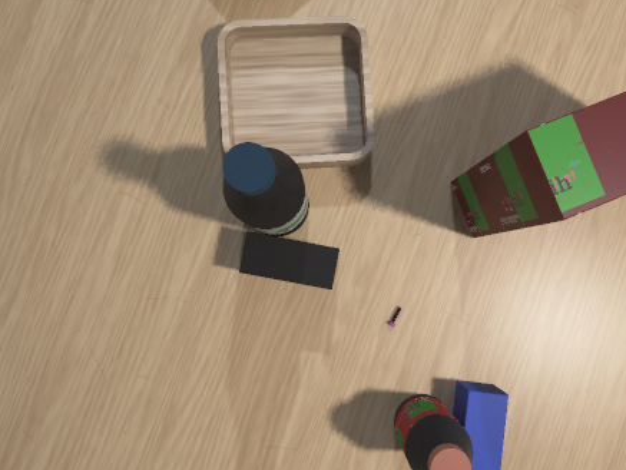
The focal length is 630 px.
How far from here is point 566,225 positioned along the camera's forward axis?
59.8 cm

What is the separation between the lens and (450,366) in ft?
1.946

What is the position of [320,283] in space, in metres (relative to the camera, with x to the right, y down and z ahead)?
(0.007, 0.041, 0.545)

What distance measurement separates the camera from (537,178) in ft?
1.249

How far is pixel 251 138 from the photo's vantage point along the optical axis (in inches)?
23.83

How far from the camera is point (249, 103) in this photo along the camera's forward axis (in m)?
0.607

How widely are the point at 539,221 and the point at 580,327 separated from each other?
0.237 metres

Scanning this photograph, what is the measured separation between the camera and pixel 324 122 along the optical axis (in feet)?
1.984

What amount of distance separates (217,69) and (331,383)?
0.321m

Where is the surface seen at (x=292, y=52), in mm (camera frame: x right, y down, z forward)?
(-19, -178, 609)

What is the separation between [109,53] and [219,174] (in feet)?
0.515

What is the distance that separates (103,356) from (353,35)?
0.382 m

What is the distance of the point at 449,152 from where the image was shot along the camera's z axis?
60.4 centimetres

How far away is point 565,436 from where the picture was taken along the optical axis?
58.8 cm

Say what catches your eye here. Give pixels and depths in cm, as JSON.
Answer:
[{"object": "tray", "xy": [298, 88], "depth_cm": 60.7}]
